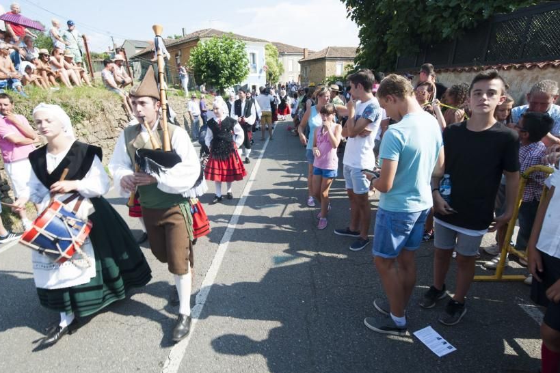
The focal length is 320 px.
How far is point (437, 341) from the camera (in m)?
2.553
